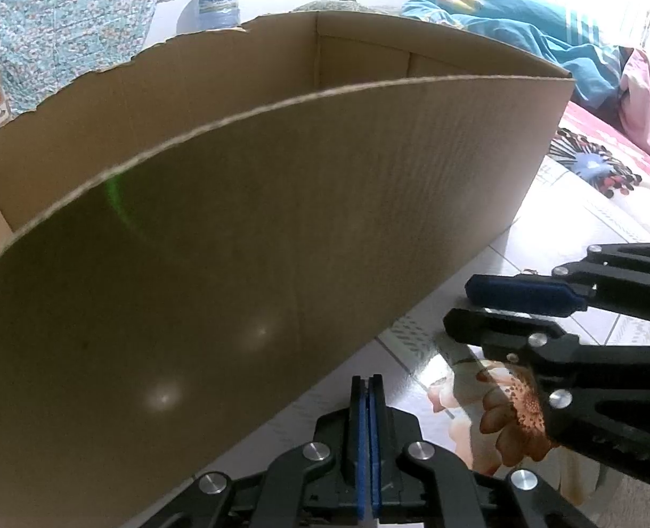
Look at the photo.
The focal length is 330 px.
<question>Kindly provide the distance between the brown cardboard box near column 254, row 249 and the point at column 342, row 285. Reply in plain English.</question>
<answer>~36 mm</answer>
<question>From this vantage point, how far off is the point at column 392, row 490? Reply in plain English.</question>
<answer>It's 59 mm away.</answer>
<question>Between the brown cardboard box near column 254, row 249 and the floral bedspread near column 563, row 233, what's closest to the camera? Reply in plain English.</question>
<answer>The brown cardboard box is nearer.</answer>
